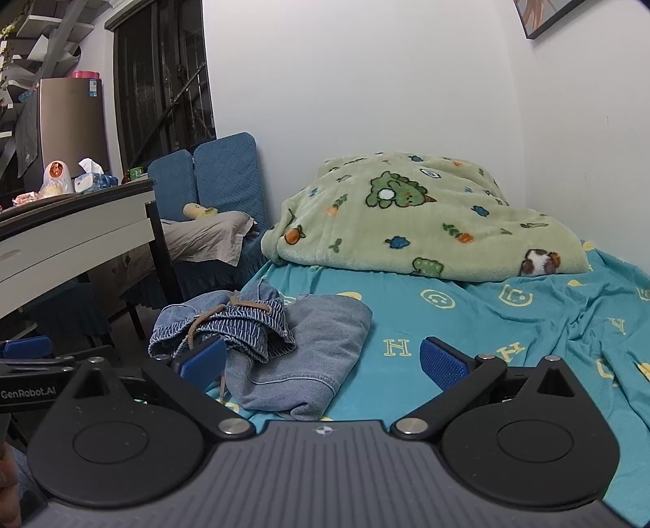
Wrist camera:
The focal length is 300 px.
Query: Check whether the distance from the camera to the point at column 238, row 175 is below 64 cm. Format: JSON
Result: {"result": false}
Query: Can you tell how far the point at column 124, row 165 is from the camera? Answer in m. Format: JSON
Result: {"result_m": 1.720}
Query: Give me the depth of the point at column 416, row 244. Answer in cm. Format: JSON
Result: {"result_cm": 71.4}
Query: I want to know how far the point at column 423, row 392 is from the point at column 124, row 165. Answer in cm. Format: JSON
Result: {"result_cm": 224.9}
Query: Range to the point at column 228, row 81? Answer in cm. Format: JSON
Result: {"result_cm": 131.2}
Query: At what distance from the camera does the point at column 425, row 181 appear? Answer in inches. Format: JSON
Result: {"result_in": 34.2}
